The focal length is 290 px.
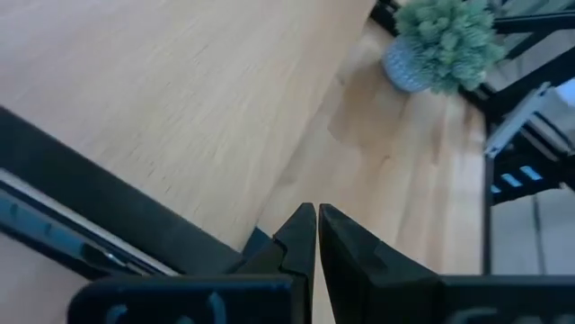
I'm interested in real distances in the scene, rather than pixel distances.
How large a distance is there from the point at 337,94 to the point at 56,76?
0.980ft

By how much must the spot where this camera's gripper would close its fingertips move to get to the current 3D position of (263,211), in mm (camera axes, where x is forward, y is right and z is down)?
(162, -35, 25)

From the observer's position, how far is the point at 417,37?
391 millimetres

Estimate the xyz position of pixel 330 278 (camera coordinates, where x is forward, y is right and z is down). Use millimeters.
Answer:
(86, 12, 34)

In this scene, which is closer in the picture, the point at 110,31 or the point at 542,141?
the point at 110,31

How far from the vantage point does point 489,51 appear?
38.0 cm

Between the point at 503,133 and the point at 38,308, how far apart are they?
25.06 inches

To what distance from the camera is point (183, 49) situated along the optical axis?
0.30 metres

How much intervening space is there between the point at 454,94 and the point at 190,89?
48.9cm

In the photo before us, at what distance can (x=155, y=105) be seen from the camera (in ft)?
0.86

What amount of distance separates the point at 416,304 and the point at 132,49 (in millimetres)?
318

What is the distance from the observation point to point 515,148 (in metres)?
0.56

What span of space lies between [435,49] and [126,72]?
36.7 cm

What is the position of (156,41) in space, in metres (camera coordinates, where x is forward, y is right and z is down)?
(0.290, -0.134, -0.123)

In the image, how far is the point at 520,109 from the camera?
0.50 m

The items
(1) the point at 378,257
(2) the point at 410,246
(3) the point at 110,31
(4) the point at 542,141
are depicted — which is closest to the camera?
(1) the point at 378,257

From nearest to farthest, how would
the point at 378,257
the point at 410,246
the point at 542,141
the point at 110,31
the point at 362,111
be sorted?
1. the point at 378,257
2. the point at 110,31
3. the point at 410,246
4. the point at 362,111
5. the point at 542,141

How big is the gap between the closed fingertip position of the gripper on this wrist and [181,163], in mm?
175

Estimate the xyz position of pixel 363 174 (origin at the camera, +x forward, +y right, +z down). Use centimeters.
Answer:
(35.2, 8.9, 1.1)

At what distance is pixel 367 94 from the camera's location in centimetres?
42.0

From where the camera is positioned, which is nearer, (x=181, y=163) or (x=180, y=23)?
(x=181, y=163)

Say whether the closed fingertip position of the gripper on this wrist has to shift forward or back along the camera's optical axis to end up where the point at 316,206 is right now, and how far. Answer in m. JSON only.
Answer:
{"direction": "forward", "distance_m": 0.192}

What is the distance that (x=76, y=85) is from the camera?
24.2cm

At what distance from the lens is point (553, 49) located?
45.9cm

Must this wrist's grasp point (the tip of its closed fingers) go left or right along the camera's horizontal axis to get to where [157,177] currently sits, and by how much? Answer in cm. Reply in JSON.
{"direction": "left", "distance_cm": 11.8}

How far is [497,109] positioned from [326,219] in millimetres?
617
